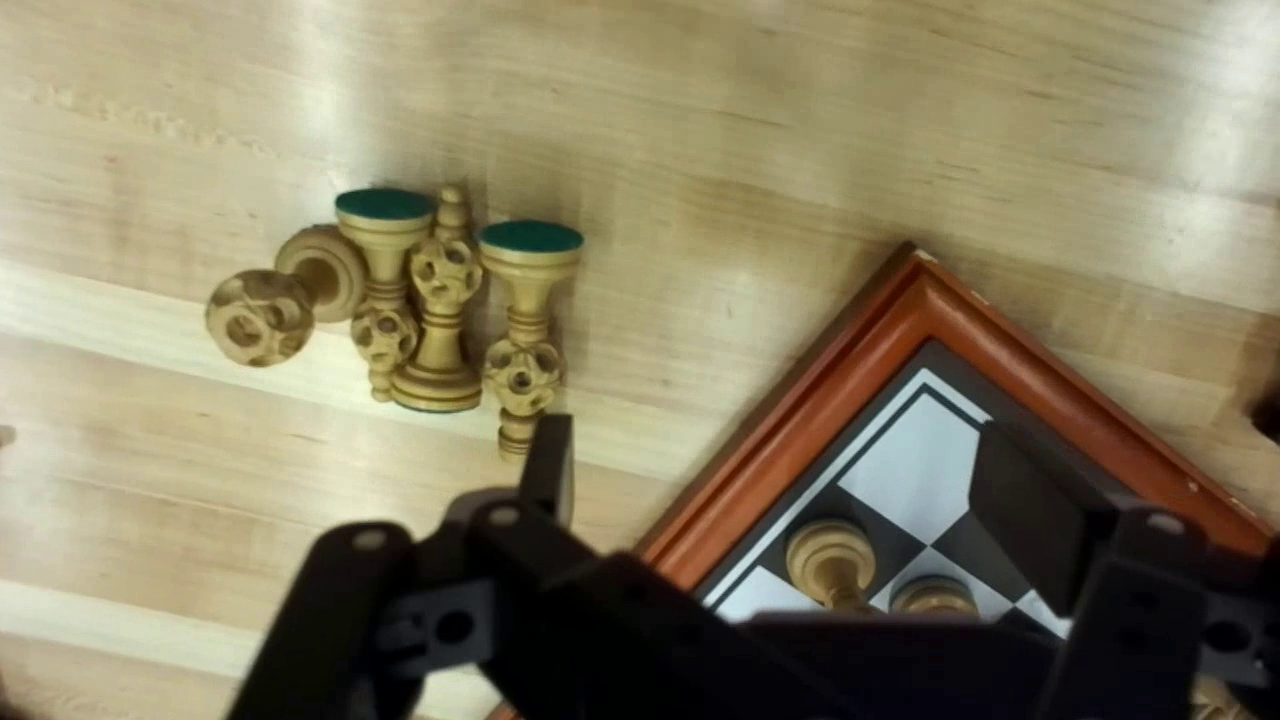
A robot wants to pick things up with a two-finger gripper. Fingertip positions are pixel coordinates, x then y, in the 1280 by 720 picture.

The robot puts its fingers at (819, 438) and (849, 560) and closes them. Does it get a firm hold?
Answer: No

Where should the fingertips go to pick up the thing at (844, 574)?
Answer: [[754, 573], [901, 529]]

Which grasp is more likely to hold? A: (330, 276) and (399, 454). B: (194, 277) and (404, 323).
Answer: B

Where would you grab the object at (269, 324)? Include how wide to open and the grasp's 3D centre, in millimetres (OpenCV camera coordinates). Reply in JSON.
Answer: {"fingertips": [[247, 223], [350, 360]], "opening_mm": 47, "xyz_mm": [-98, -19, 212]}

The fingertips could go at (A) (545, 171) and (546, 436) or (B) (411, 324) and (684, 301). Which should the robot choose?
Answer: A

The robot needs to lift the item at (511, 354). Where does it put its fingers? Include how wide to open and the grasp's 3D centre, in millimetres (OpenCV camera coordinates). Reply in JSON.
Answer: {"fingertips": [[517, 193], [565, 410]], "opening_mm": 73, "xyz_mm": [-31, -16, 232]}

